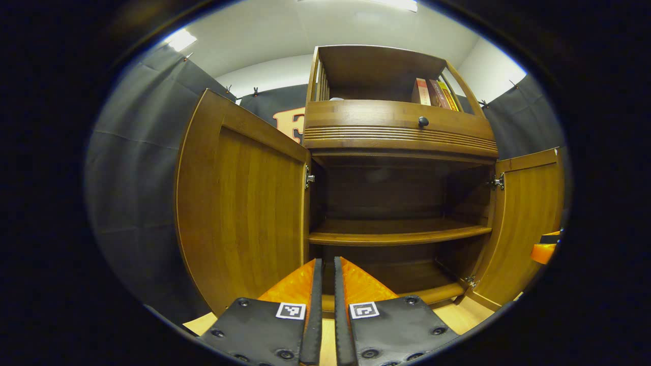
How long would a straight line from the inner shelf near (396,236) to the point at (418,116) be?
0.348 meters
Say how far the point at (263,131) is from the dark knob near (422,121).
0.341 meters
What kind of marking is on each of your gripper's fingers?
Each finger has a square black-and-white marker on it.
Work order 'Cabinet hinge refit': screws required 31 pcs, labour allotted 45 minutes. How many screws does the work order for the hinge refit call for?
The work order calls for 31 screws.
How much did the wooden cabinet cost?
I can't tell its price from a photo.
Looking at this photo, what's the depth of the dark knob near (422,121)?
0.302 meters
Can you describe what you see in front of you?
A brown wooden cabinet stands in front of me with its two lower doors open, showing empty space inside. Above them is a drawer front with a dark knob, and a few books stand in the open section at the top. Dark curtains hang around it, and my gripper fingers point towards it.
